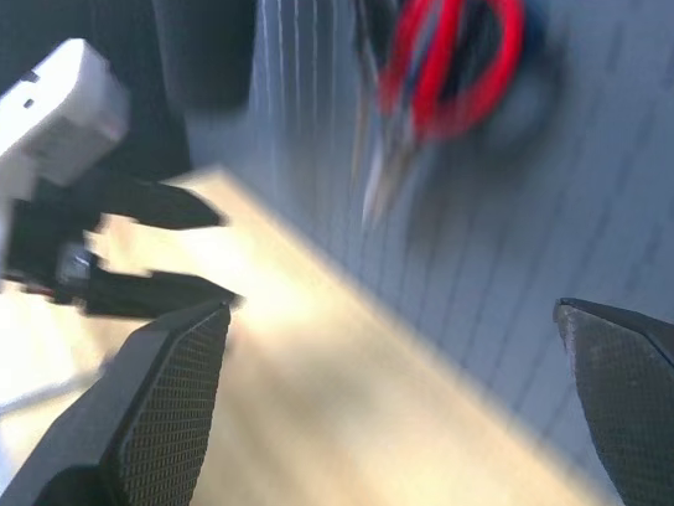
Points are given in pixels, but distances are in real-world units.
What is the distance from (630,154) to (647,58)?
39 millimetres

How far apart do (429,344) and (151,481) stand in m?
0.34

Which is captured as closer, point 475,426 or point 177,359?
point 177,359

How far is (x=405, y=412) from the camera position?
1.154ft

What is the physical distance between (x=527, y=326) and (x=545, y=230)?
2.72 inches

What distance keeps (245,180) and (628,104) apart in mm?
441

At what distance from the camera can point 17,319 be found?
1.397 feet

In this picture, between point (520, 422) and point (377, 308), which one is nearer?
point (520, 422)

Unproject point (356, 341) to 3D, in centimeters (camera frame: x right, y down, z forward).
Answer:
(1.6, 7.4, 40.7)

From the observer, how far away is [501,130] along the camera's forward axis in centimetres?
25.4

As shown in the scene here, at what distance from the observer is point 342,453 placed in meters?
0.33

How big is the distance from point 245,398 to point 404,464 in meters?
0.12

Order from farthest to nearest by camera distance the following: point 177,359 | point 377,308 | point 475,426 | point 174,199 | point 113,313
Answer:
point 377,308 → point 475,426 → point 174,199 → point 113,313 → point 177,359

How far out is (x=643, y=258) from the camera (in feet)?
0.73

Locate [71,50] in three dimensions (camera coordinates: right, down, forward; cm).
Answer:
(-10.0, -7.6, 18.5)

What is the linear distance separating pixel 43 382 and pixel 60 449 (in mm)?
376

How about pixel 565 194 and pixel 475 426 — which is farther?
pixel 475 426

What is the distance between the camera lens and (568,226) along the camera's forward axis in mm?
245

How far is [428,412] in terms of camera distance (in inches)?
13.84

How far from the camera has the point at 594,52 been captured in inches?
8.03

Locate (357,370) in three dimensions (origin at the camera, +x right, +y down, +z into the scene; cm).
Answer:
(1.6, 9.2, 38.3)

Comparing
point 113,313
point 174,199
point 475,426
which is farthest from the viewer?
point 475,426

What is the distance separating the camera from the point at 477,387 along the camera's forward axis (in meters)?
0.35
